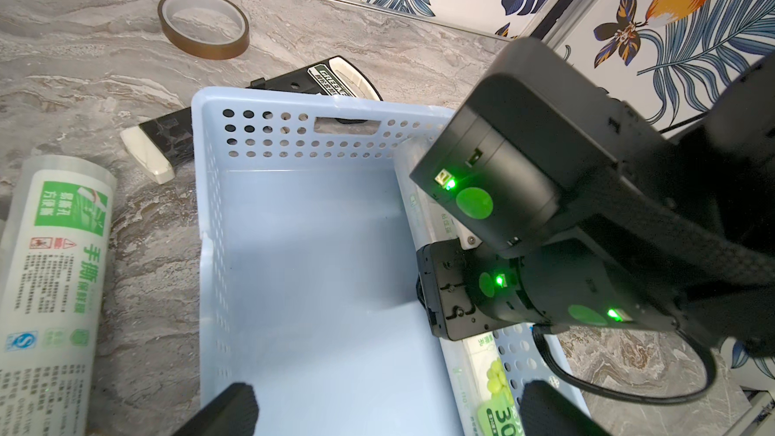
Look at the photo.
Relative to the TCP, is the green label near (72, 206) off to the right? No
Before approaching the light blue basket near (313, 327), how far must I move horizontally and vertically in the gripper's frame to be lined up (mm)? Left: 67 mm; down: 92 mm
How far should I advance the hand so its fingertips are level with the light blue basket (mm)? About 131 mm
